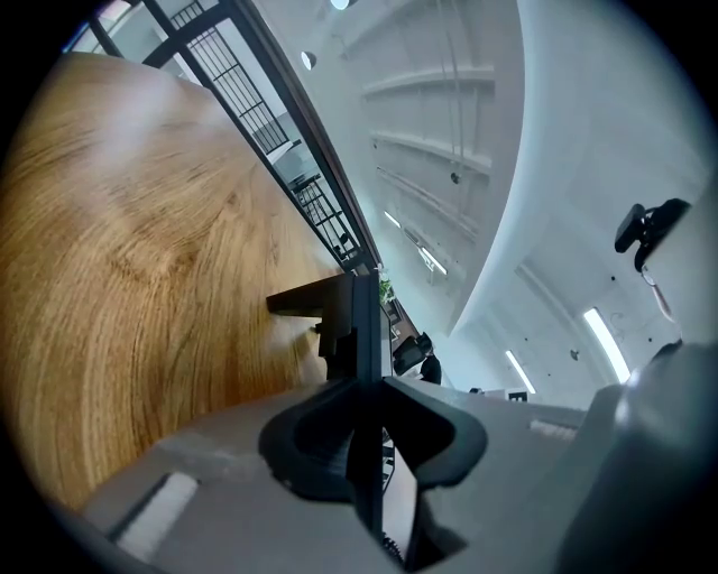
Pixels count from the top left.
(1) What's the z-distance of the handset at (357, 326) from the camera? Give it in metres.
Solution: 0.112 m
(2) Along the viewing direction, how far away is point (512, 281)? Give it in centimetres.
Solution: 273.4 cm
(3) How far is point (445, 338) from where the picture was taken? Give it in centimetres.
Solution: 437.7 cm
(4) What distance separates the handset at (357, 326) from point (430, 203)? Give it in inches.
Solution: 175.7 in
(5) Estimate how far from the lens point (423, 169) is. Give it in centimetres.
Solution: 329.4 cm
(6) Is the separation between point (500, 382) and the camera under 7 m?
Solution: yes
